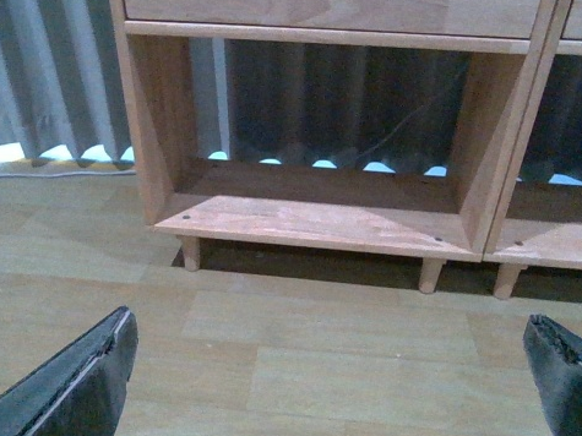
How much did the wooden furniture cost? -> The photo doesn't show what the furniture cost, so I can't tell.
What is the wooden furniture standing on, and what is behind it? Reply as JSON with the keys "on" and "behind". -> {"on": "plank floor", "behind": "curtain"}
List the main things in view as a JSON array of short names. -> ["wooden furniture with open shelves", "short wooden legs", "curtain", "plank floor", "dark gripper fingers"]
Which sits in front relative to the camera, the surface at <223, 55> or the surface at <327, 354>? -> the surface at <327, 354>
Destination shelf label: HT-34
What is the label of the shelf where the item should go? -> HT-34
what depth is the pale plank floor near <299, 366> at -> ~0.787 metres
